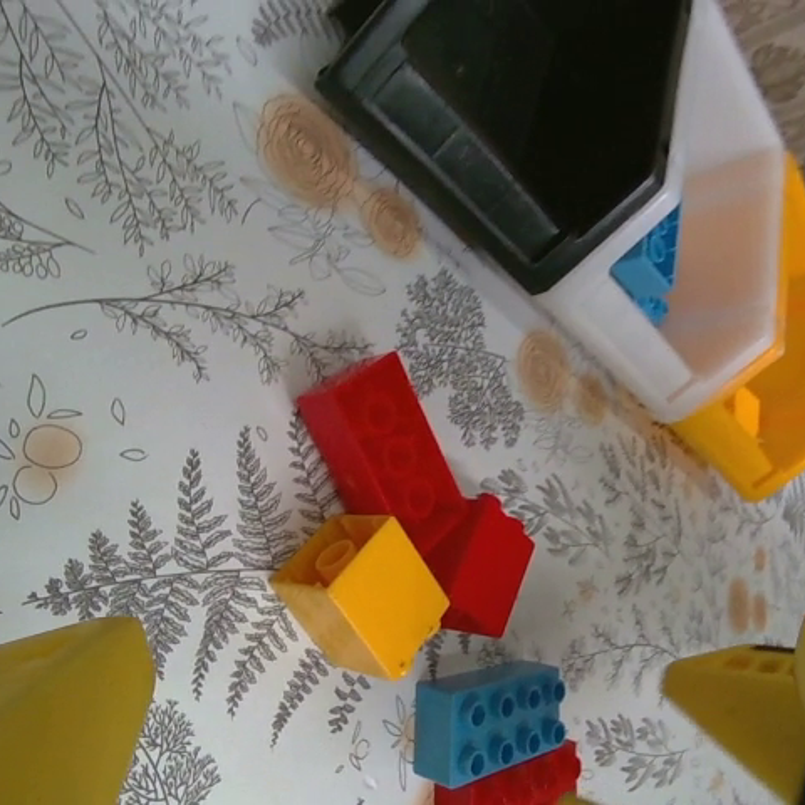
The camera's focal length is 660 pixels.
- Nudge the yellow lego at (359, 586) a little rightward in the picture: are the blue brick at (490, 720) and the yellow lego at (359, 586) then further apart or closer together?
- closer together
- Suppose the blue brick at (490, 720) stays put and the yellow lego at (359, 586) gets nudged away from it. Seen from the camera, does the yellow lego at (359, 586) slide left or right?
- left
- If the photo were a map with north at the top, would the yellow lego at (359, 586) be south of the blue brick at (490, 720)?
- no
